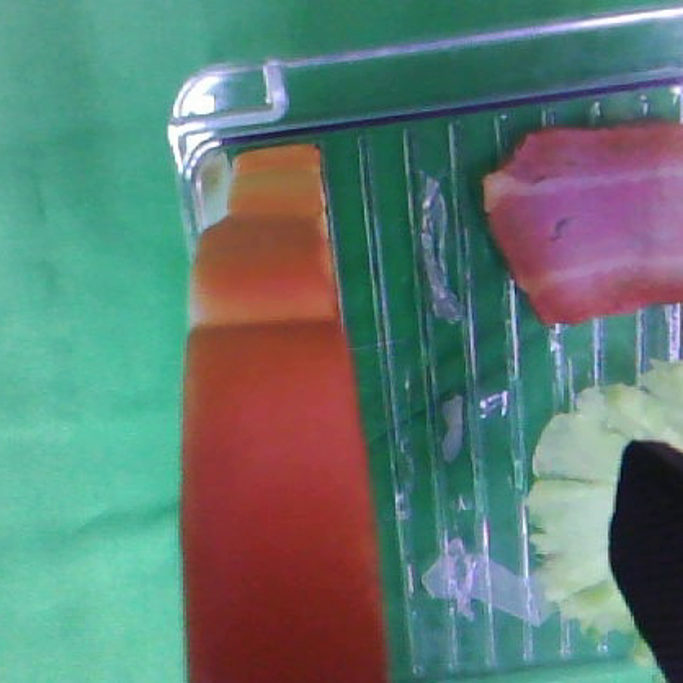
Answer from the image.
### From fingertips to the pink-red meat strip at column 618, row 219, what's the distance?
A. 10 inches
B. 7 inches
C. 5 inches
C

